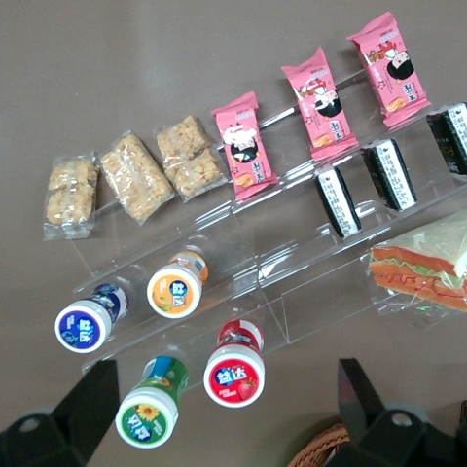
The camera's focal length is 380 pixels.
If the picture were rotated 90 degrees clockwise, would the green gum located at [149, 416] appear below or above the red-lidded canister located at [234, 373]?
above
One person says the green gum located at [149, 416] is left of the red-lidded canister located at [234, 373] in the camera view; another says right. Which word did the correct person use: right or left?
left
